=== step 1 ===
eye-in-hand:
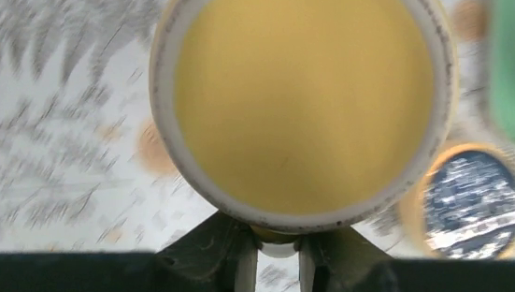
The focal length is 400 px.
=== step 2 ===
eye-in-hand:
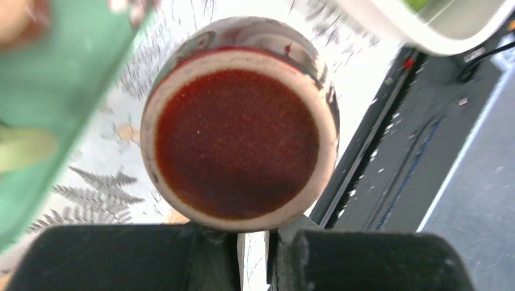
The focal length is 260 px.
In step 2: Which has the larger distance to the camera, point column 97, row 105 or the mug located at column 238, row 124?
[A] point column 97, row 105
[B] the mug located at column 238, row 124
A
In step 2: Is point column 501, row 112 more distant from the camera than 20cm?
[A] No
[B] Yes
B
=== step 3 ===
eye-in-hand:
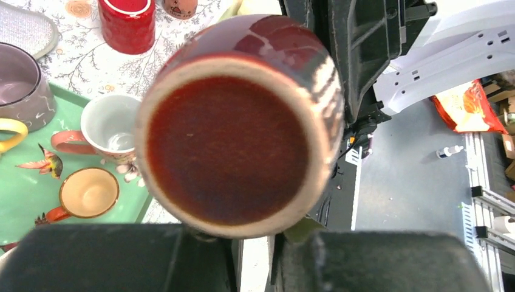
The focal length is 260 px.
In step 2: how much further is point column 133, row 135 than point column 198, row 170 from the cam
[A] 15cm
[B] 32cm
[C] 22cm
A
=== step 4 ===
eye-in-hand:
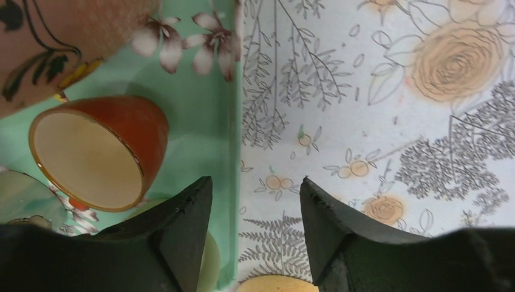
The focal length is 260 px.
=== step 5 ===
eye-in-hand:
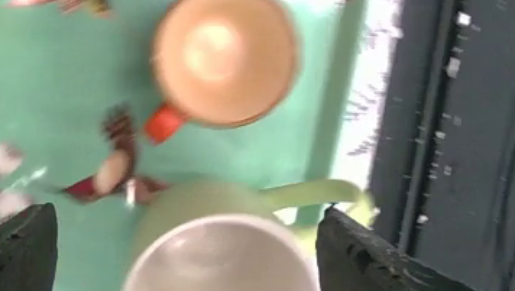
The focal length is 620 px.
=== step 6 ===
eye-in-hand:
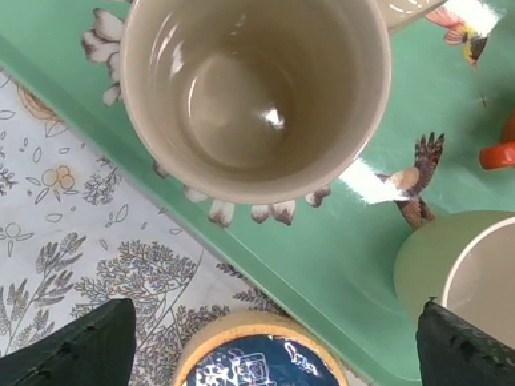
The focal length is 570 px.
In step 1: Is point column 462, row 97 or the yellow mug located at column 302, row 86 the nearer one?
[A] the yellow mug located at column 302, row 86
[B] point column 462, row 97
A
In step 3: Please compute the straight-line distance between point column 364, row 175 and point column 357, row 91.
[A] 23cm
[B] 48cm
B
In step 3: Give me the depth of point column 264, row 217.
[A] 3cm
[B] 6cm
B
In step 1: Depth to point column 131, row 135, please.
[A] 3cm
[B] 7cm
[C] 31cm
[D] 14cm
C
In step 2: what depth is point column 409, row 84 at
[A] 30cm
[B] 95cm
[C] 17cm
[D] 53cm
A
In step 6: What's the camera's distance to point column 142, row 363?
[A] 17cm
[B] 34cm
B
